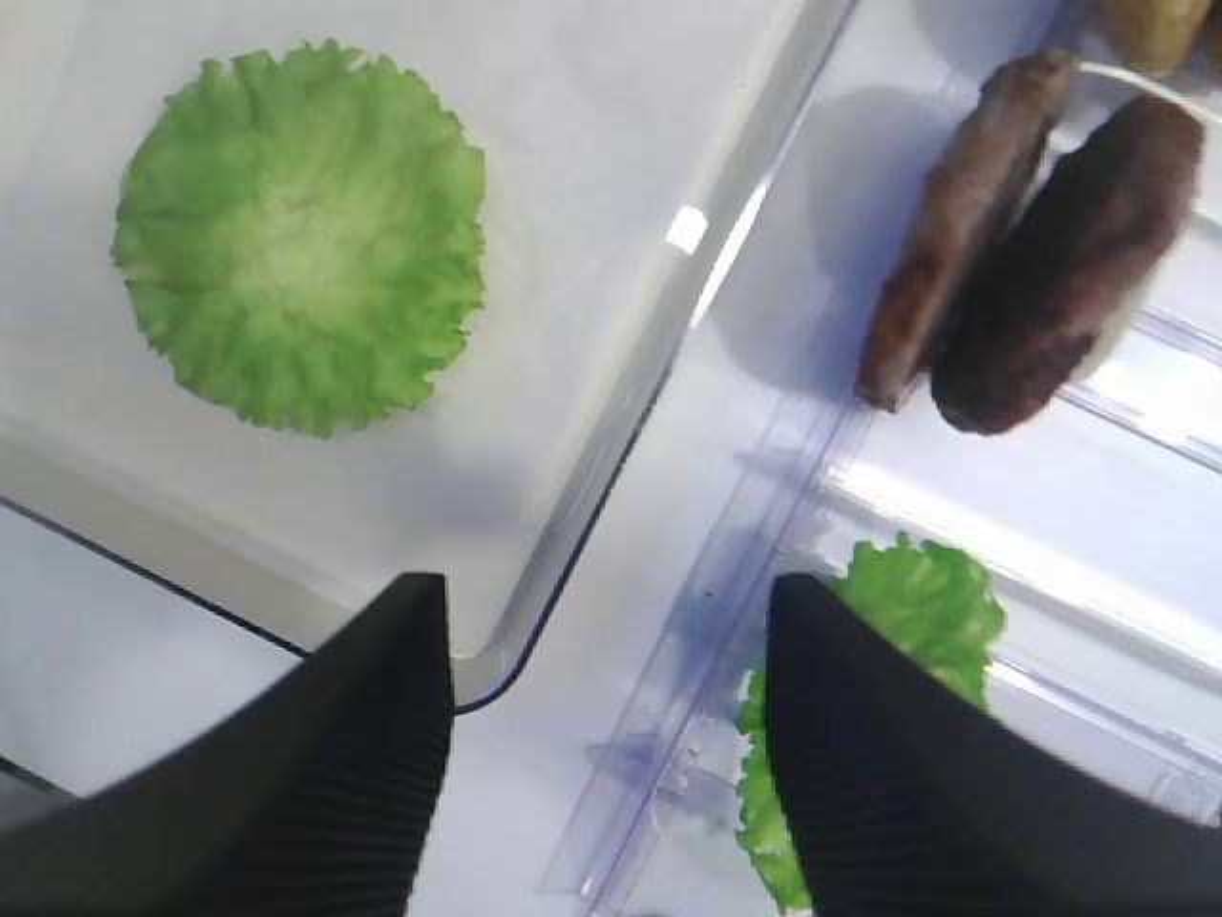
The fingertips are 0.18 m off the table.
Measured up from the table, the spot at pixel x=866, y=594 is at 0.06 m.
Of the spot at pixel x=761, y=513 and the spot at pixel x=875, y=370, the spot at pixel x=761, y=513 is lower.
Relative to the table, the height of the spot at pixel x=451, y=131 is 0.02 m.
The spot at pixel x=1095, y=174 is 0.08 m above the table.
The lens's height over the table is 0.30 m.
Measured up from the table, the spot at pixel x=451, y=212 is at 0.02 m.
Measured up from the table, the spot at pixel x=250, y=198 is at 0.02 m.
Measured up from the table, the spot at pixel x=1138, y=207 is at 0.09 m.
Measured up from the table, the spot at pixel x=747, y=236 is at 0.00 m.
